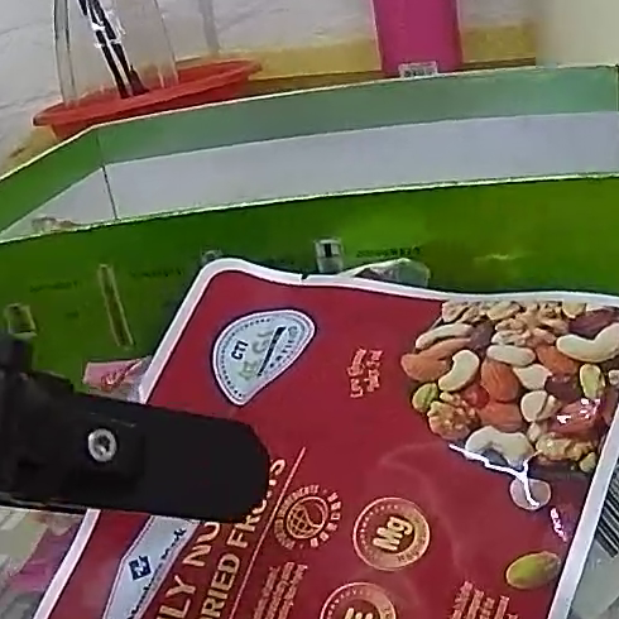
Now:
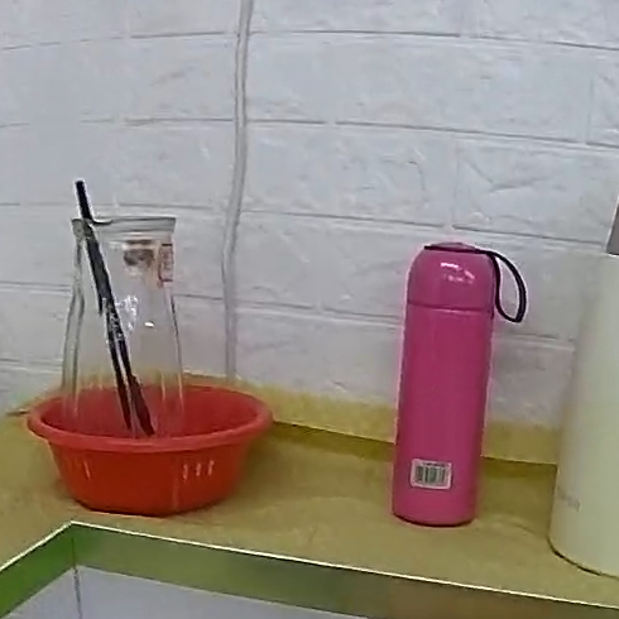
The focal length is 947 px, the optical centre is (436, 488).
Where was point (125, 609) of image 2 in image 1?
[153, 181]
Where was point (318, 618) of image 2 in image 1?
[333, 138]
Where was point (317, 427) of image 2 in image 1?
[306, 73]
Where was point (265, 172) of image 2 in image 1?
out of view
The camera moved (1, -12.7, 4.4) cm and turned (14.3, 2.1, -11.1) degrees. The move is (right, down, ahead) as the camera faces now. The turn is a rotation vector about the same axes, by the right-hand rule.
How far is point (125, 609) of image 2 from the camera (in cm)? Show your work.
In image 1: (153, 181)
Lens distortion: too large to triangulate
Depth: about 44.8 cm
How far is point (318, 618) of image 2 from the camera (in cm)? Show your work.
In image 1: (333, 138)
Lens distortion: too large to triangulate
Depth: about 42.7 cm
